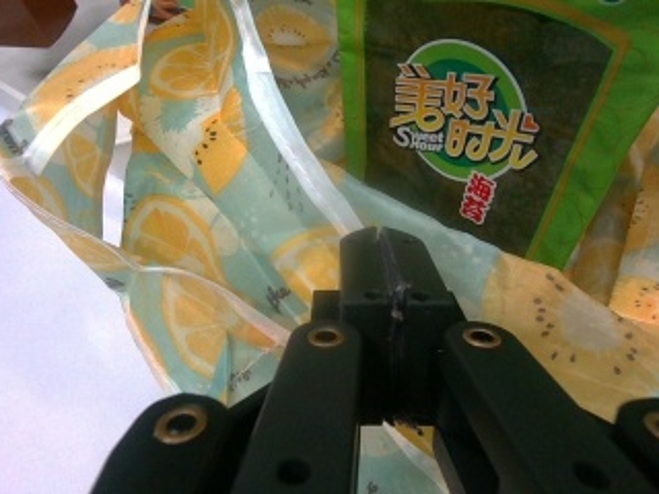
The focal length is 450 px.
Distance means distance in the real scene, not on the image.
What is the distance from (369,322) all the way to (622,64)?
0.292 feet

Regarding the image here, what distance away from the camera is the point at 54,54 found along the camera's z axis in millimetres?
365

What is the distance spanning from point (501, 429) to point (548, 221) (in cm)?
10.8

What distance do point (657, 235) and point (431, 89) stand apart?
98 mm

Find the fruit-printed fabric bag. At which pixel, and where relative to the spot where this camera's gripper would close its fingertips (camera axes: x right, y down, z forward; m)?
(196, 155), offset (-0.057, -0.039, 0.048)

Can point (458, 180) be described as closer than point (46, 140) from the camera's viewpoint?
No

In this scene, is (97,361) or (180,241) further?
(97,361)

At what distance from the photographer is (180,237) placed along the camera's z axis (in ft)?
0.529

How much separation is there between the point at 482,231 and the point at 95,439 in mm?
174

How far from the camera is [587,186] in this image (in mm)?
130

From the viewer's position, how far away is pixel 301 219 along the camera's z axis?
0.144 metres

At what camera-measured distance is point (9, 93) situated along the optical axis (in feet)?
1.055

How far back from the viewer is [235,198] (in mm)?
157

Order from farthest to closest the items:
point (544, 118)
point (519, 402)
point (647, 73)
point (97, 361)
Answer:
point (97, 361), point (544, 118), point (647, 73), point (519, 402)

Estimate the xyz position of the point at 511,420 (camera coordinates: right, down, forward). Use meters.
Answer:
(0.023, 0.022, 0.057)

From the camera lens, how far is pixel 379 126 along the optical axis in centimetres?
17.4

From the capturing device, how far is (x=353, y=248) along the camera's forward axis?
11.3 centimetres

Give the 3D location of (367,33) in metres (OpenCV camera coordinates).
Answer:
(0.013, -0.073, 0.152)
